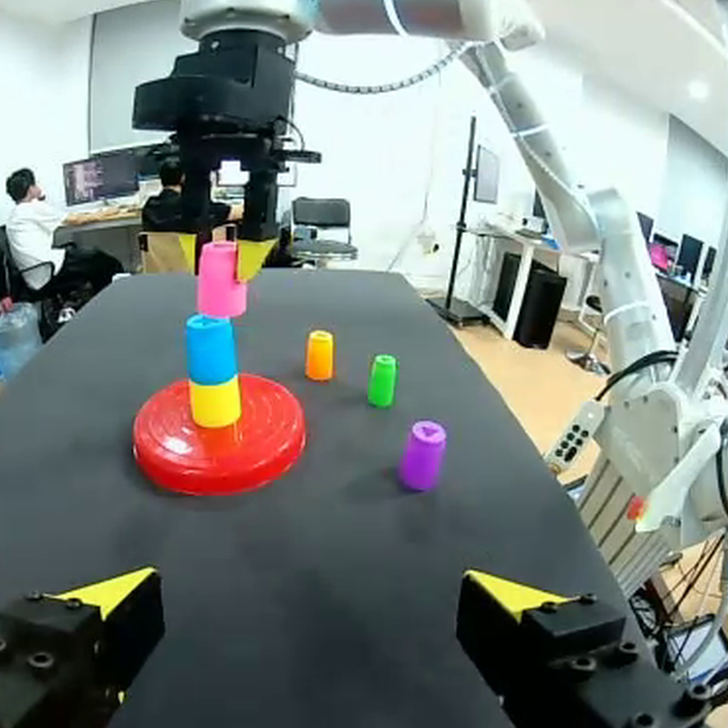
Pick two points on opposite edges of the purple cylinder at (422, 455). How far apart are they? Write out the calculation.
True span ~ 6.3 cm
Edge pixels: (414, 491), (430, 422)
Span in the image = sqrt((430 - 414)**2 + (491 - 422)**2) = 71 px
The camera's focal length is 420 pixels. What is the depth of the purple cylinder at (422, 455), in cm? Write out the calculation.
Distance from the camera = focal length * true span / span in the image = 420 * 6.3 / 71 = 37.3 cm
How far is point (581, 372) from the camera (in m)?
1.916
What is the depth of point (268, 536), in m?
0.312
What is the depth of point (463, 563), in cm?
29.2
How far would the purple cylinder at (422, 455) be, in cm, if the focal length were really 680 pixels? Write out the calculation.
Distance from the camera = focal length * true span / span in the image = 680 * 6.3 / 71 = 60.3 cm
